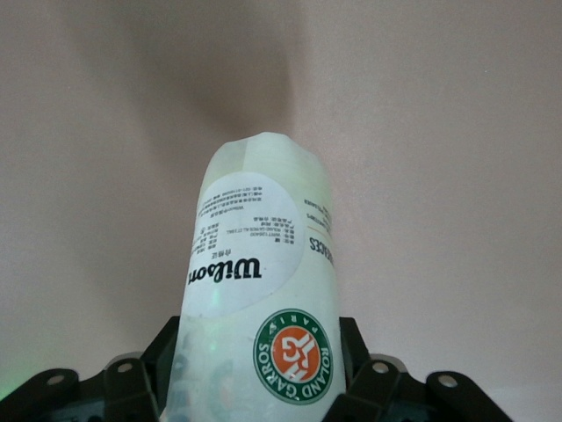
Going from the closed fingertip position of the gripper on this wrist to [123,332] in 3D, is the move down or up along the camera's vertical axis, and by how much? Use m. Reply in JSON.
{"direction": "down", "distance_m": 0.073}

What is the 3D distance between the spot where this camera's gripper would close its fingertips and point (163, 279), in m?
0.21

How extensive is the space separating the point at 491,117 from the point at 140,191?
289mm

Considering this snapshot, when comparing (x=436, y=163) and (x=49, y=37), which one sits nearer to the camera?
(x=49, y=37)

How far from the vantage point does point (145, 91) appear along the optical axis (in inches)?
9.68

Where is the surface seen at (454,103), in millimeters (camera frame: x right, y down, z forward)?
(128, -83, 253)

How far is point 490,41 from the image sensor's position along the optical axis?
0.757ft

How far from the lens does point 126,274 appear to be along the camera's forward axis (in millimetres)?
340

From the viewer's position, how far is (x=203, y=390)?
118 millimetres

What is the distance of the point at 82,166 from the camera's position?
0.908 ft

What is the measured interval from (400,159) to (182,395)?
23.2 centimetres

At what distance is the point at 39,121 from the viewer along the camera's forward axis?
256mm

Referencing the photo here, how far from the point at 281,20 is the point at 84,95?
151mm

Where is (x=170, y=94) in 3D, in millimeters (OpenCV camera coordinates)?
(-82, -88, 247)

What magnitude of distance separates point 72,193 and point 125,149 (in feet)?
0.22

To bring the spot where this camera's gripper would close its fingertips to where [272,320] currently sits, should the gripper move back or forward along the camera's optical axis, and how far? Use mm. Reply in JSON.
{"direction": "back", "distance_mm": 35}

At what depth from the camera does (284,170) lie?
0.547ft

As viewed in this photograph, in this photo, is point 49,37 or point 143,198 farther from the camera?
point 143,198

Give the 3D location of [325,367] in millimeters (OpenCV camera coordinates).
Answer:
(15, 56, 125)

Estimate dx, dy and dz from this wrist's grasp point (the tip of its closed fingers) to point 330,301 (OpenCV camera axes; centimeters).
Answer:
(3.0, -2.6, -2.0)

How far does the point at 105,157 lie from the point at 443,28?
0.875 ft

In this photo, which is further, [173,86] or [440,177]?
[440,177]

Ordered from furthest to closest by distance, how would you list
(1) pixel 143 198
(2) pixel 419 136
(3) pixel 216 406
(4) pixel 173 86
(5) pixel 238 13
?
1. (1) pixel 143 198
2. (2) pixel 419 136
3. (4) pixel 173 86
4. (5) pixel 238 13
5. (3) pixel 216 406

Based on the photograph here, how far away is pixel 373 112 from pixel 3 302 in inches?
16.31

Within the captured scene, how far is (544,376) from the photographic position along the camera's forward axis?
1.459 feet

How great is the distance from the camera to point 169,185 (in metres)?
0.29

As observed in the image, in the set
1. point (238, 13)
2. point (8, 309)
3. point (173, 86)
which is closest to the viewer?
point (238, 13)
